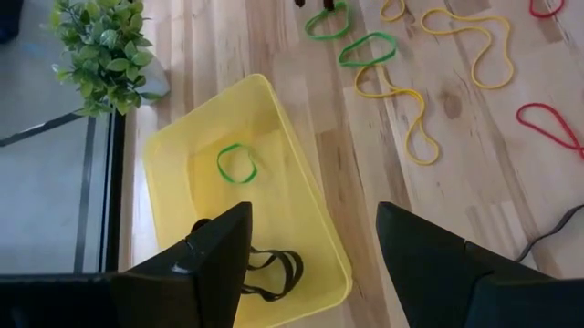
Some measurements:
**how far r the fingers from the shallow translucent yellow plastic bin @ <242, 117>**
The shallow translucent yellow plastic bin @ <242, 117> is 0.309 metres away.

